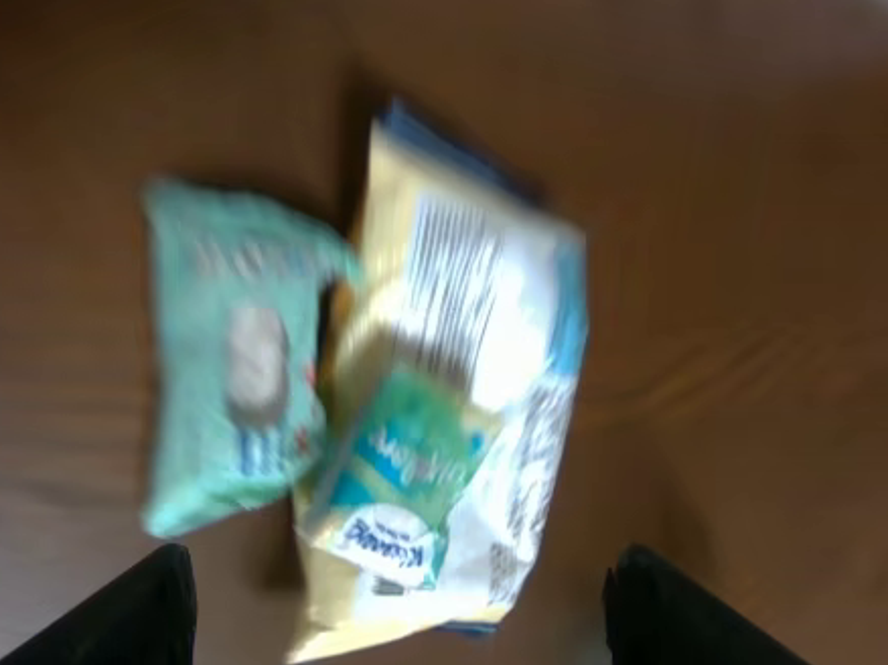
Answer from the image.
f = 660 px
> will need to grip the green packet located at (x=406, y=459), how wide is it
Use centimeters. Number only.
4.8
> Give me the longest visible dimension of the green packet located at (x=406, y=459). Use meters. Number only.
0.069
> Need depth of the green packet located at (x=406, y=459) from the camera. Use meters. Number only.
0.233
